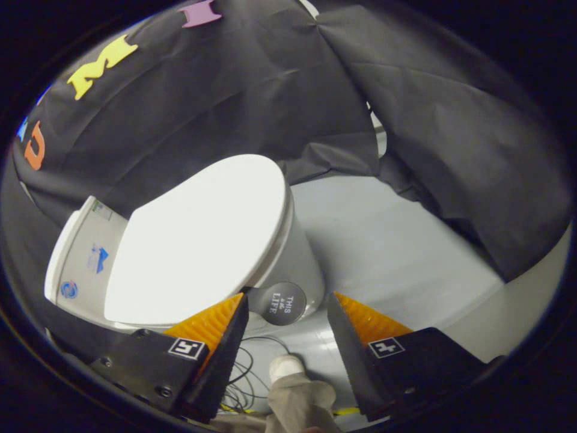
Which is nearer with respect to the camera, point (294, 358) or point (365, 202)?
point (294, 358)

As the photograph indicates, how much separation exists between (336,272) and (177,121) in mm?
990

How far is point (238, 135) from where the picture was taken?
0.854 m

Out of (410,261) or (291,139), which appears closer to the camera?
(410,261)

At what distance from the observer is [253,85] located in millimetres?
656

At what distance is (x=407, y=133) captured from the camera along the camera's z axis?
0.407m

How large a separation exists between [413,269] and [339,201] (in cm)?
43.4

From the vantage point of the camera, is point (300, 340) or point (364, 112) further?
point (364, 112)

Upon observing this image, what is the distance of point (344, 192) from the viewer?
2.645 ft

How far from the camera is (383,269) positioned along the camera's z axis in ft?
1.658

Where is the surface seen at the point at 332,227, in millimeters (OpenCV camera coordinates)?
(160, 47, 700)

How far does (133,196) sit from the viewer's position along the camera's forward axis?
87.6 cm

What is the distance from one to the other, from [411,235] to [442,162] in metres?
0.299

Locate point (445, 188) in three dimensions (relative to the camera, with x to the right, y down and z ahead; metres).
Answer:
(0.399, -0.085, 0.366)

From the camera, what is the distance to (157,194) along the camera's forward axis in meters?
0.934

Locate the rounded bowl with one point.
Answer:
[296, 258]

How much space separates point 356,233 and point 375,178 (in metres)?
0.338

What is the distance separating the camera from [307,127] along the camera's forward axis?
78.8 cm
